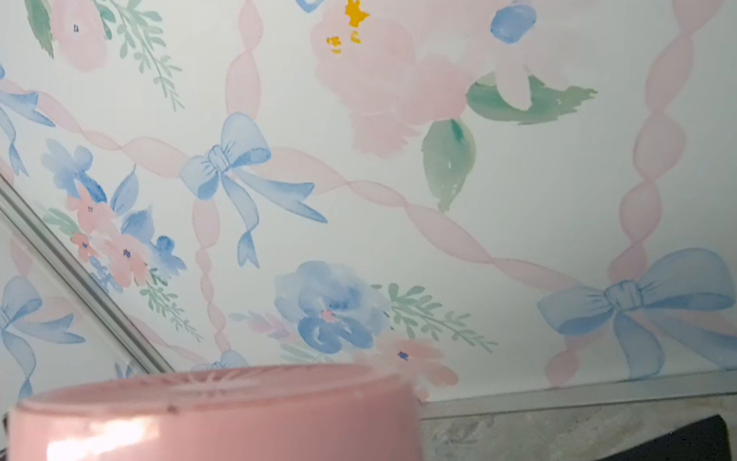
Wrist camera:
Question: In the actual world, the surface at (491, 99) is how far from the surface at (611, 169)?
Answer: Roughly 98 mm.

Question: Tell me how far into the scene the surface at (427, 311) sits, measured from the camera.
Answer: Roughly 580 mm.

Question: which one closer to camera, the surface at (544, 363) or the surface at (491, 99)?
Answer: The surface at (491, 99).

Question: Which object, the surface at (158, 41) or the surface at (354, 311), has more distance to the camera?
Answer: The surface at (354, 311).

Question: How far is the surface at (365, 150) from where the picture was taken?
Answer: Roughly 501 mm.

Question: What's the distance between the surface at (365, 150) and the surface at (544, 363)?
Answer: Roughly 258 mm.

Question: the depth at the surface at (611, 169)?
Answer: Roughly 451 mm.

